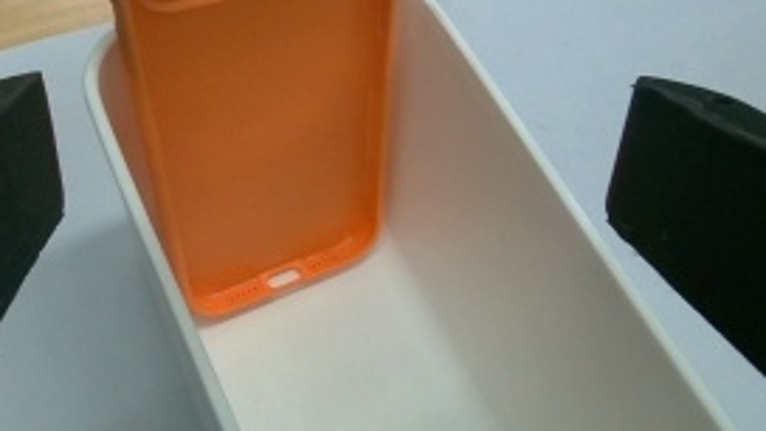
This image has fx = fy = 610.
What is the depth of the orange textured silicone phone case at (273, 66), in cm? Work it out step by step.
Real size: about 8.0 cm
Edges: (105, 66), (390, 66)
Size in the image = 390 - 105 = 285 px
Depth = focal length * real size / size in the image = 610 * 8.0 / 285 = 17.1 cm
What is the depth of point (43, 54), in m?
0.255
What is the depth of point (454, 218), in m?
0.186
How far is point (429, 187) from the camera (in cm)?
19.3
